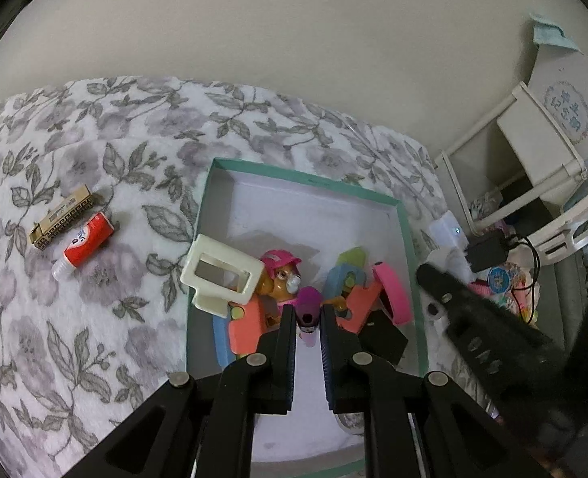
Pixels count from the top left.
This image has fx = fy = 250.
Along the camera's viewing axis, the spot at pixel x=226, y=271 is 6.8 inches out.
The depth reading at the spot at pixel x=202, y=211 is 8.4 inches.
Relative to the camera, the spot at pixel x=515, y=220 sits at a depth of 20.5 inches.
